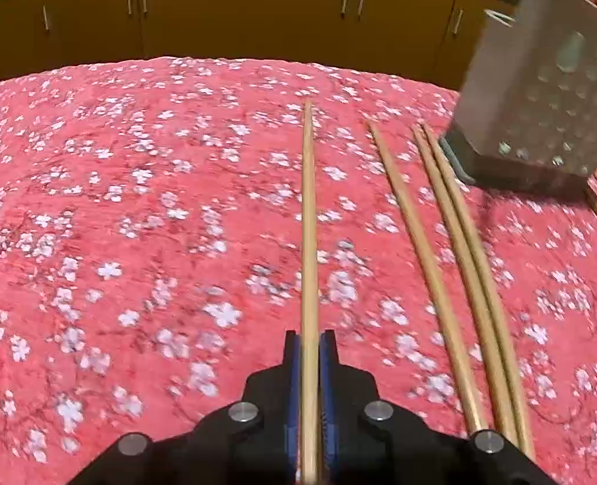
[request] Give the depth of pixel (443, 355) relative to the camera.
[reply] 13.4 cm
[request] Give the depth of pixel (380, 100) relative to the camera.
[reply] 27.4 cm
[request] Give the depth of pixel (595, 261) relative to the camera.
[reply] 18.3 cm
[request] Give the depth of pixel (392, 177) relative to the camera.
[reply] 20.2 cm
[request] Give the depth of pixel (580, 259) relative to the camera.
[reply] 18.2 cm
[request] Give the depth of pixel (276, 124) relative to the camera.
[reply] 23.1 cm
